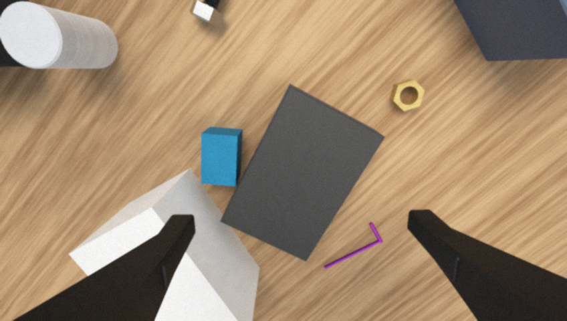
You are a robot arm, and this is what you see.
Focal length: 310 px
To grasp the hex key, the jaws have to slide right.
The left/right gap between the gripper fingers and the block @ <206, 264> measures 56 millimetres to the left.
To bring the fingertips to the nut, the gripper must move 89 millimetres to the right, 44 millimetres up and 103 millimetres forward.
Counting only the direction the gripper points, the cylinder is ahead of the jaw tips by 58 millimetres.
The gap from the gripper tips to the box @ <300, 173> is around 83 millimetres.
The along-axis distance from the fingertips to the hex key works out to 111 millimetres.
The TCP reaches the block @ <221, 156> after a tool-frame translation of 49 millimetres to the left, 6 millimetres up and 90 millimetres forward.
